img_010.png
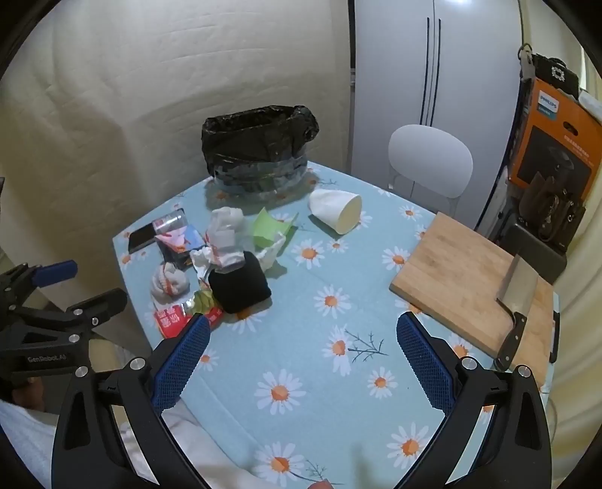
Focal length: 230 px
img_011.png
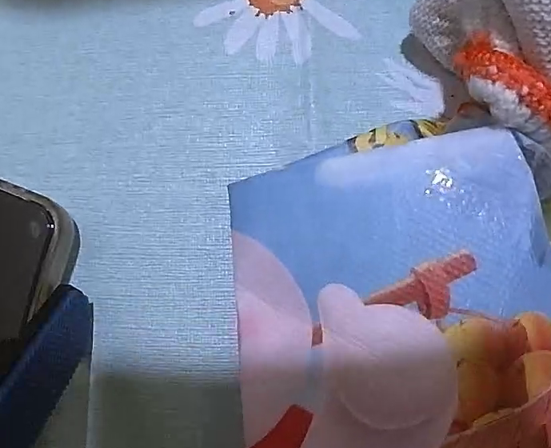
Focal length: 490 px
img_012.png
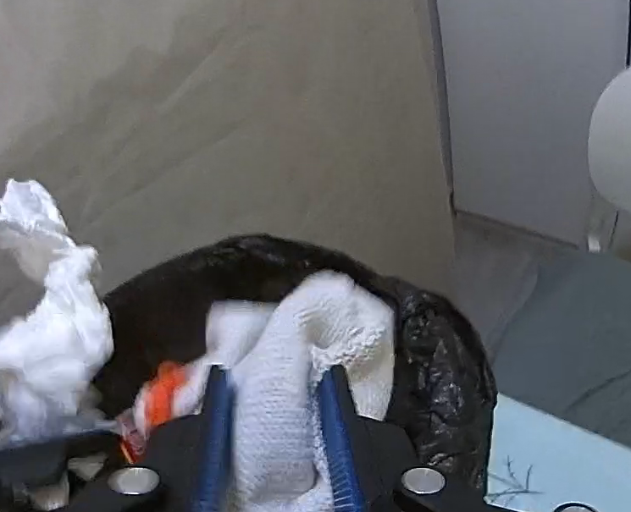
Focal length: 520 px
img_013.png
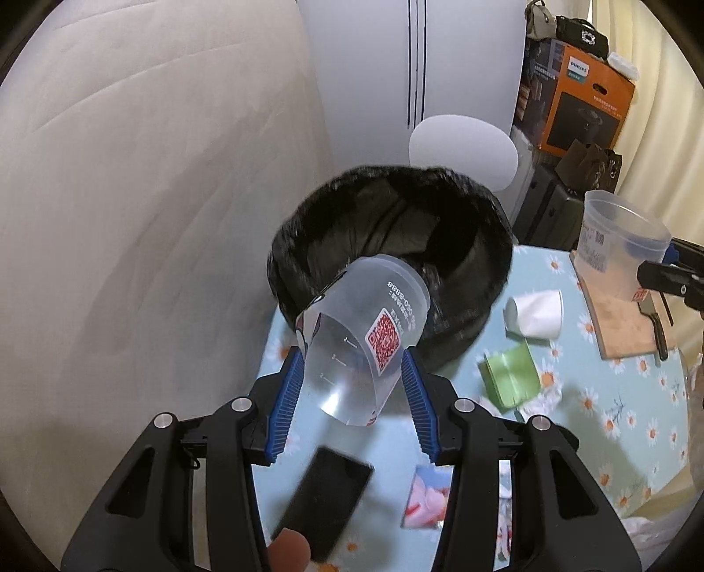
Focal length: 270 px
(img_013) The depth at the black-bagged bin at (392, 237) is 0.423m.
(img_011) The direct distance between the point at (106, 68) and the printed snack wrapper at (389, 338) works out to 0.107m.
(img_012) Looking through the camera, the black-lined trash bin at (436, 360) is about 0.221m away.
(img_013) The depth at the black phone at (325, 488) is 0.265m.
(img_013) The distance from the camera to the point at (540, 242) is 0.994m.
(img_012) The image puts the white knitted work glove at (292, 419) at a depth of 0.107m.
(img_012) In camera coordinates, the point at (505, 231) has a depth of 1.503m.
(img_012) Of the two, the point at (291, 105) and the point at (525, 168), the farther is the point at (525, 168).
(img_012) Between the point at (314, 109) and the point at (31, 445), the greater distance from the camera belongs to the point at (314, 109).
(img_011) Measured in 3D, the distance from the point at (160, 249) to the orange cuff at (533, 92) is 0.093m.
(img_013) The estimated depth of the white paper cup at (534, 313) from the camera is 0.346m.
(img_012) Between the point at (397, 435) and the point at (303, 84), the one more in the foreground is the point at (397, 435).
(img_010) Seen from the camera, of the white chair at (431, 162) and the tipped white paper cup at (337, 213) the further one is the white chair.
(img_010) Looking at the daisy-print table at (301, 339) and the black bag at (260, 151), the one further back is the black bag.
